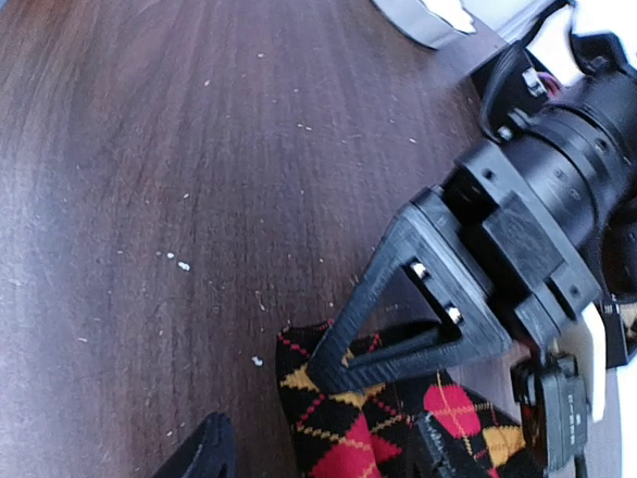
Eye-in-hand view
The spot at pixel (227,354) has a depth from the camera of 14 cm.
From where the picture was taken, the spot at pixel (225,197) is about 17 cm away.
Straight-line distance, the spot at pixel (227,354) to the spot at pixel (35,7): 22 cm.
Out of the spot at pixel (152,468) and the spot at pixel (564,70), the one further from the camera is the spot at pixel (564,70).
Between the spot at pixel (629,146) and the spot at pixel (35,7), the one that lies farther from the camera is the spot at pixel (35,7).
